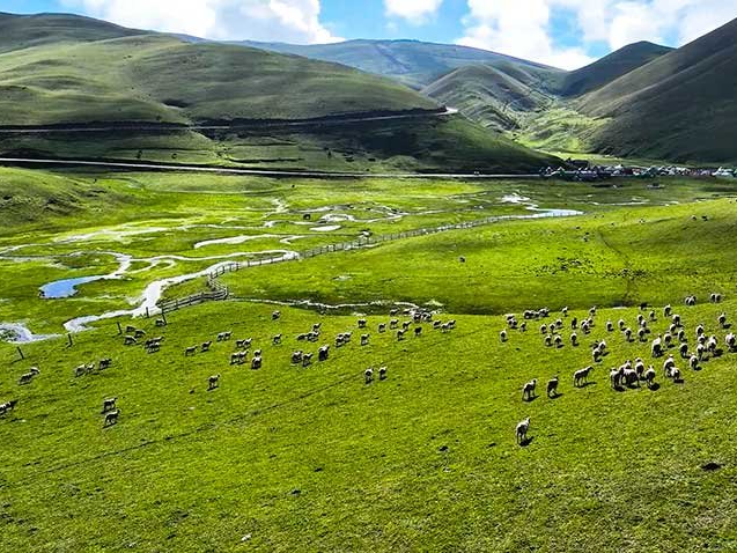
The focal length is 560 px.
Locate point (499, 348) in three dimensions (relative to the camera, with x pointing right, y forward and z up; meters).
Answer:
(12.89, 54.52, -7.13)

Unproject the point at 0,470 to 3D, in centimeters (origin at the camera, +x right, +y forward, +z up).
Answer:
(-2764, 4476, -1465)

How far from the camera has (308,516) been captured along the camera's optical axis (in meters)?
31.3

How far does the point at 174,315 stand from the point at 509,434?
2256 inches

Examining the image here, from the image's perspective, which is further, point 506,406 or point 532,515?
point 506,406

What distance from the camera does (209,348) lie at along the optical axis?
67468mm

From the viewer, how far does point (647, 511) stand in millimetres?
23927

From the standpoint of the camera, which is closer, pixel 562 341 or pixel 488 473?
pixel 488 473

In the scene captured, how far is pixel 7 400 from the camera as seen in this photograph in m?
58.3

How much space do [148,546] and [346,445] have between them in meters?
13.0

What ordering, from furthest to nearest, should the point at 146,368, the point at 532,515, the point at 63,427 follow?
the point at 146,368
the point at 63,427
the point at 532,515

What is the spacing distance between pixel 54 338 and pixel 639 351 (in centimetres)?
7068

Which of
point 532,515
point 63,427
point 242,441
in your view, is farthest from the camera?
point 63,427

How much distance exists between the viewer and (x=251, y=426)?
45.7m

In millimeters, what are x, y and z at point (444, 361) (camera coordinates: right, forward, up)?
(7375, 53590, -8178)

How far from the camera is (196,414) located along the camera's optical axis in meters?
49.4

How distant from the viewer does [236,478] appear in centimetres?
3725

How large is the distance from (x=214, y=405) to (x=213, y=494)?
15743 millimetres

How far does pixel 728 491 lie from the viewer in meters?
23.5

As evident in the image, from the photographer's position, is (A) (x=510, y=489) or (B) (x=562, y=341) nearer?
(A) (x=510, y=489)

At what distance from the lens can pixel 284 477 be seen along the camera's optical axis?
3628 cm

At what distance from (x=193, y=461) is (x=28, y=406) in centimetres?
2526

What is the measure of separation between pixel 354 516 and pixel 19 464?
3005 centimetres
